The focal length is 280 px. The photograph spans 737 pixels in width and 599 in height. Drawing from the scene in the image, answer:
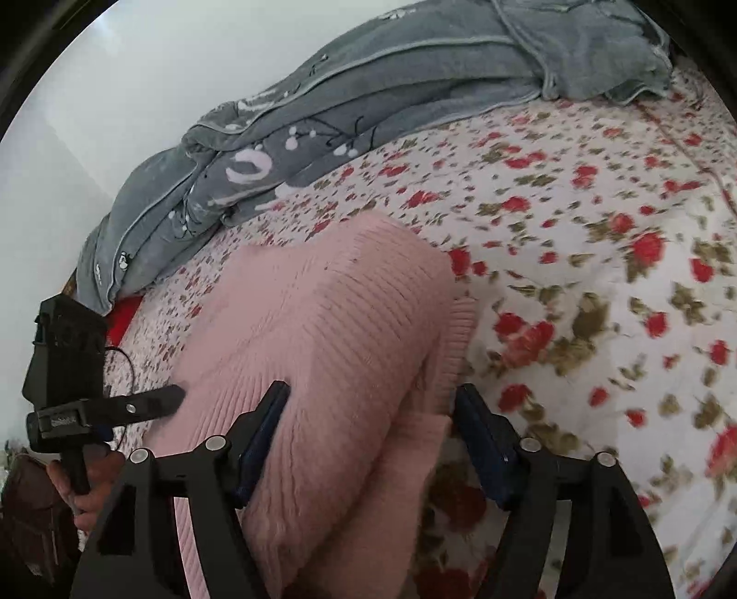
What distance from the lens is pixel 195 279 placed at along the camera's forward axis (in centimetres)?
47.4

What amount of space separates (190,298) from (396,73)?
1.538ft

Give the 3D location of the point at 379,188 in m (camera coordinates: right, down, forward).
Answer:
(0.006, -0.131, 0.275)

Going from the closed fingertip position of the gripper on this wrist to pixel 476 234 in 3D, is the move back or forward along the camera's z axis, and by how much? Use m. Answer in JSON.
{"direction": "forward", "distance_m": 0.034}

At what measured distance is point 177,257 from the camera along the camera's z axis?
59.5cm

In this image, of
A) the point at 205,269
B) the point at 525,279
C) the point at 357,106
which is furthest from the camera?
the point at 205,269

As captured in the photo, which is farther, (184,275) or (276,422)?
(184,275)

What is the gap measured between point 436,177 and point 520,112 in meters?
0.169

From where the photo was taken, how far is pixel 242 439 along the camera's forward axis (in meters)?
0.076

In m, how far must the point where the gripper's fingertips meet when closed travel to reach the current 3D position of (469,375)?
0.044

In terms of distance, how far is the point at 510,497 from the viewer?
0.058 m

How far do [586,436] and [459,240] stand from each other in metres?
0.130

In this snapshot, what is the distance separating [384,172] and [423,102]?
0.134m

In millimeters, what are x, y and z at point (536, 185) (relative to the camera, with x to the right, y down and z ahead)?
(120, -96, 170)

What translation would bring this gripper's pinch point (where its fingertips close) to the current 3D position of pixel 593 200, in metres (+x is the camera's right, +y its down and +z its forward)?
(0.143, -0.112, 0.005)

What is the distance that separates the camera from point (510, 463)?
6.7 centimetres

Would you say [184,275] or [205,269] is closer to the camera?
[205,269]

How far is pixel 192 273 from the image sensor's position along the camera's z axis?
510 mm

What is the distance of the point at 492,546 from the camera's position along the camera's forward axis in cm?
6.7

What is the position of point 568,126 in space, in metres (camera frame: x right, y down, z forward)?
(0.200, -0.193, 0.192)

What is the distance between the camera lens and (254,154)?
0.383 meters

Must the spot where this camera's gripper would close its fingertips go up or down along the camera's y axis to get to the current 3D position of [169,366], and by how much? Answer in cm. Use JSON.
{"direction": "down", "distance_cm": 3.4}

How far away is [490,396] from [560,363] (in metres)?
0.031

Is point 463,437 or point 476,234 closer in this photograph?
point 463,437

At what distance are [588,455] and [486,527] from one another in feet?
0.143

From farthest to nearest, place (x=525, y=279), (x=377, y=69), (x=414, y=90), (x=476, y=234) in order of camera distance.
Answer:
(x=414, y=90)
(x=377, y=69)
(x=476, y=234)
(x=525, y=279)

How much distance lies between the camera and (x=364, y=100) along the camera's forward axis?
30.1 centimetres
